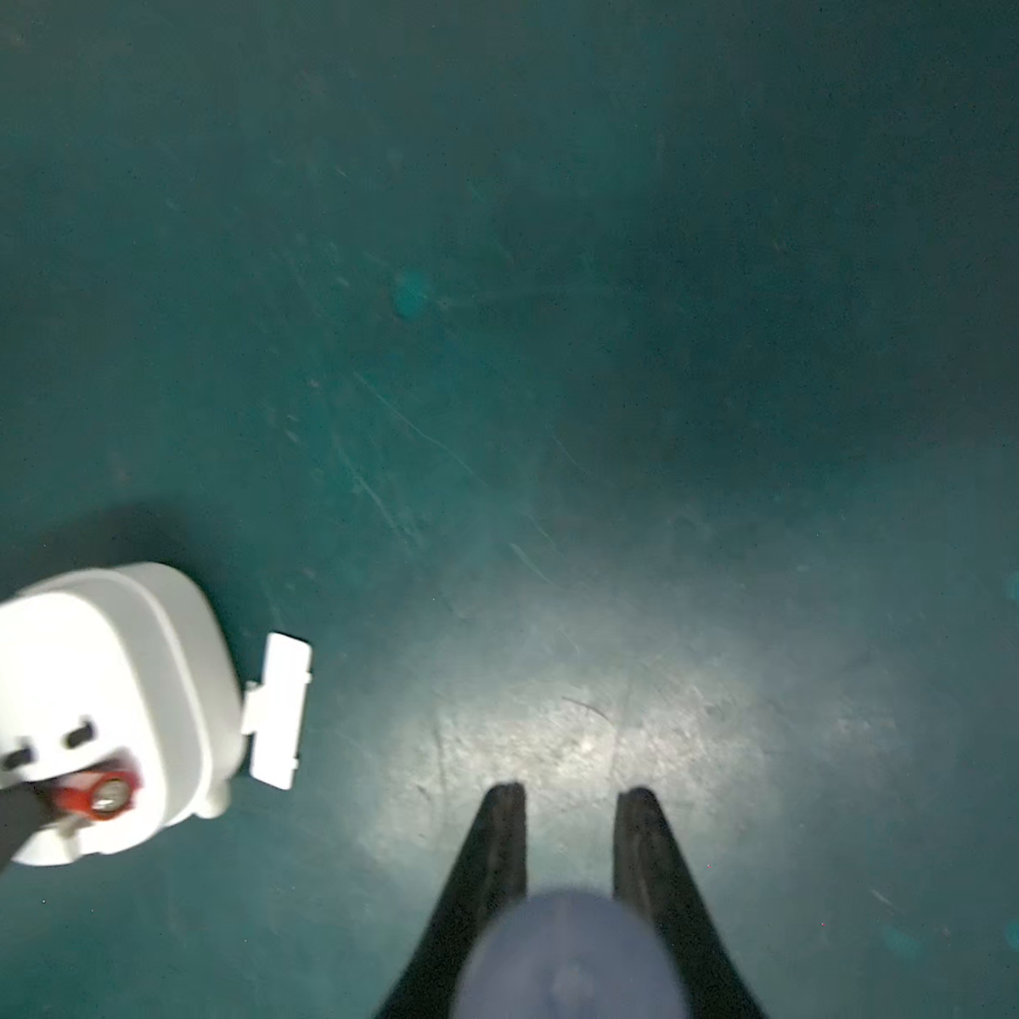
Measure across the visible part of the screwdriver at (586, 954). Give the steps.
True size ≈ 2.0 cm
Opposite edges: (469, 954), (668, 954)
Size in pixels = 668 − 469 = 199 px
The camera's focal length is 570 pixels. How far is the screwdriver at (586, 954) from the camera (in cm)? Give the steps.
Distance = focal length × true size / size in pixels = 570 × 2.0 / 199 = 5.7 cm
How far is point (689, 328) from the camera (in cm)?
18.7
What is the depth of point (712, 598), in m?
0.19
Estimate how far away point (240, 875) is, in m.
0.24
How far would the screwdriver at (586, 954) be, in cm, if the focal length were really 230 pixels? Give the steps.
Distance = focal length × true size / size in pixels = 230 × 2.0 / 199 = 2.3 cm
